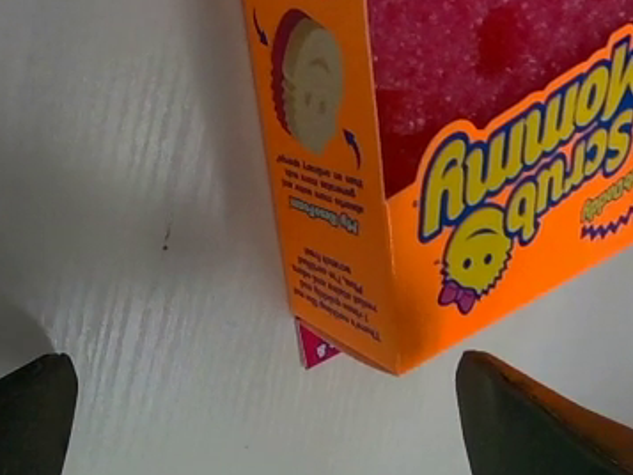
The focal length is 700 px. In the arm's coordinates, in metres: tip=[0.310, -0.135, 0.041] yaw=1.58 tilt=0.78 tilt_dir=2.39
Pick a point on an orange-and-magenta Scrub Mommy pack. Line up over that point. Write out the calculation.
Orange-and-magenta Scrub Mommy pack: pixel (463, 87)
Where the gripper would land: (200, 330)
Offset right in the image ≈ 0.040 m
Offset up in the image ≈ 0.059 m
Image right, in the arm's axes = (cos(yaw), sin(yaw)) = (cos(1.58), sin(1.58)) = (-0.009, 1.000)
Image up, in the arm's axes = (-sin(yaw), cos(yaw)) = (-1.000, -0.009)
Move = offset right · image right + offset up · image up = 0.040 · (-0.009, 1.000) + 0.059 · (-1.000, -0.009) = (-0.059, 0.039) m
Target = tip + move = (0.310, -0.135) + (-0.059, 0.039) = (0.251, -0.096) m
Length of the move = √((-0.059)² + 0.039²) = 0.071 m
Lined up before moving (within 0.02 m)? 0.071 ≥ 0.02, so no
